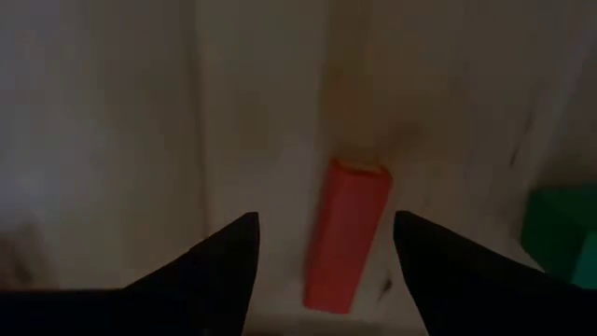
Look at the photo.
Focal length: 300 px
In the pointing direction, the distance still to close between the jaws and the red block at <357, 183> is 7 mm.
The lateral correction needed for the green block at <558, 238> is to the right.
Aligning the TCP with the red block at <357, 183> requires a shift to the right.
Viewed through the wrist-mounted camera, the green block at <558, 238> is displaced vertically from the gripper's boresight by 8 mm down.
